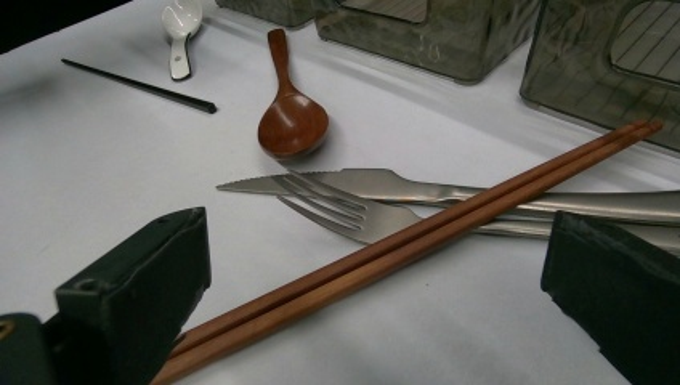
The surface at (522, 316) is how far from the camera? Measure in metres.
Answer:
0.123m
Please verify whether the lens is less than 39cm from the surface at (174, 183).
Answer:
yes
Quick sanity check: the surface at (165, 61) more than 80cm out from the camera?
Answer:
no
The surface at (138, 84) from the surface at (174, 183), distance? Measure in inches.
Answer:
5.7in
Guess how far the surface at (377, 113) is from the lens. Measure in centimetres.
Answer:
21.1cm
